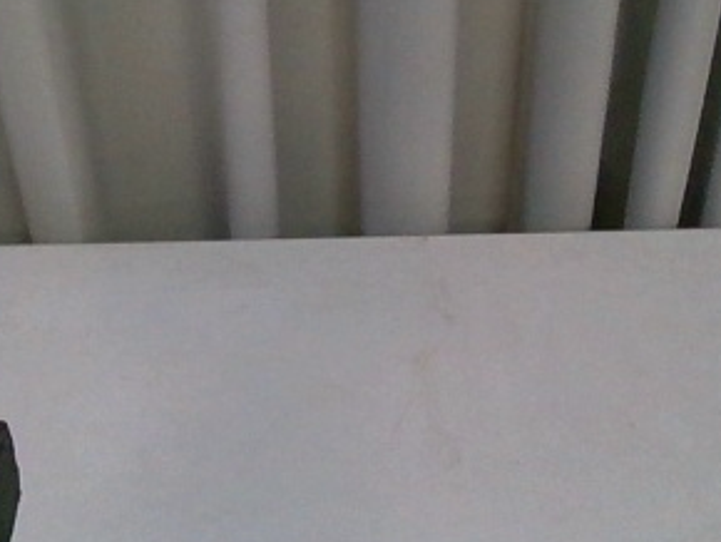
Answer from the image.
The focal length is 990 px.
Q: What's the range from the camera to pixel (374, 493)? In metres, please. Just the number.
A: 0.432
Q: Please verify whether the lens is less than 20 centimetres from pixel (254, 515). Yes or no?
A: no
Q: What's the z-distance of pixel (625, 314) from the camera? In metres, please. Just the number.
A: 0.547
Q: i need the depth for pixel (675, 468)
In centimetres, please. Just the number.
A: 44.8
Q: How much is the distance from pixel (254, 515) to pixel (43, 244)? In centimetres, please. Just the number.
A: 31.2
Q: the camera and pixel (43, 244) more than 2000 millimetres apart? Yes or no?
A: no
